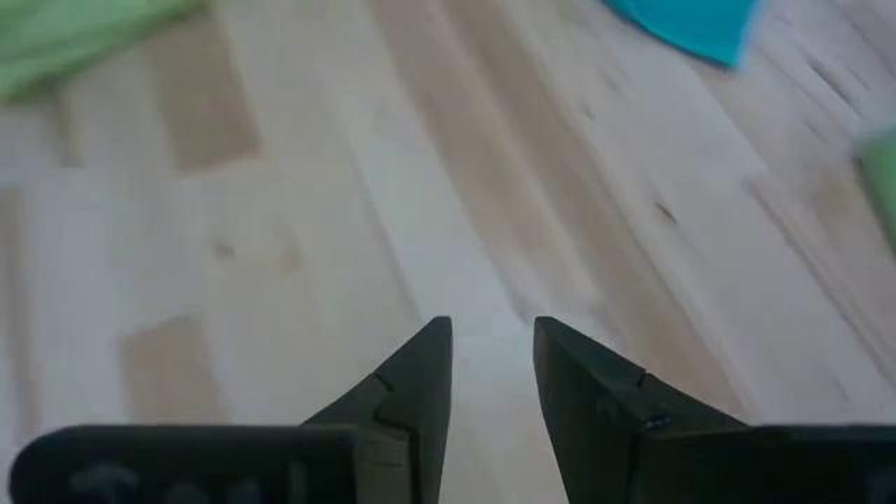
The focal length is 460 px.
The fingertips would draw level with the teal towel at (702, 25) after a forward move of 23.3 cm.
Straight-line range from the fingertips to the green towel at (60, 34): 31.0 cm.
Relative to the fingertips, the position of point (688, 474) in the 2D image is lower.
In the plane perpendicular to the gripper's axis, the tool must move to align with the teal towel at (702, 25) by 15.3 cm to the right and 9.3 cm up.
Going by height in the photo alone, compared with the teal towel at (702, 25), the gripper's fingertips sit lower.
